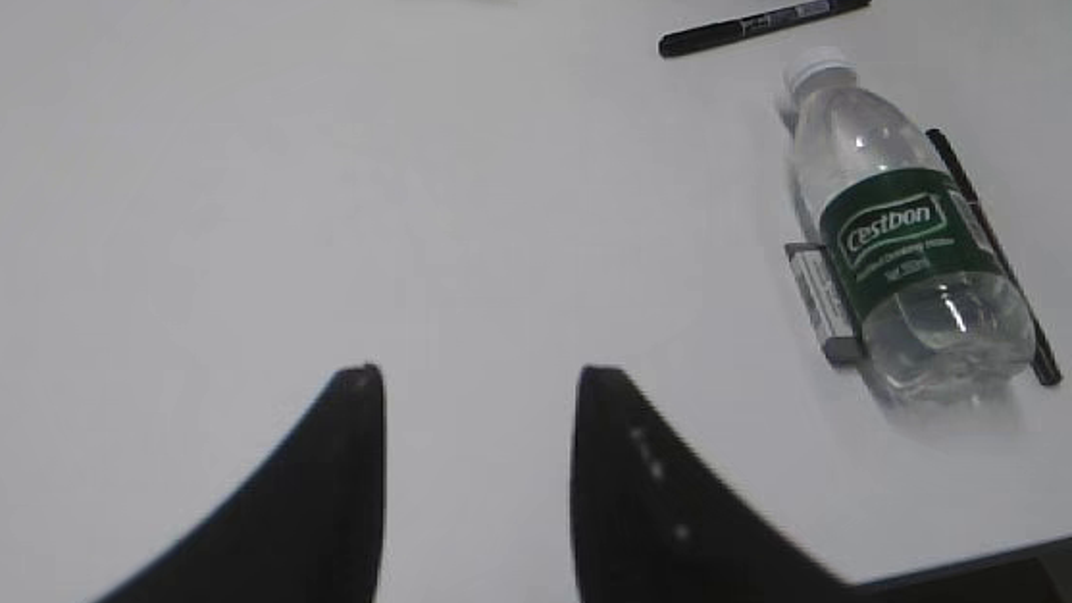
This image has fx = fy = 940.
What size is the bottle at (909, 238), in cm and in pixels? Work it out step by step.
True size ≈ 16.5 cm
Edges: (842, 56), (967, 396)
Apparent size = sqrt((967 - 842)^2 + (396 - 56)^2) = 362 px
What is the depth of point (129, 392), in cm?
37.8
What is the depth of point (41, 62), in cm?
50.4
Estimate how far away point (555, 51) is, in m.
0.523
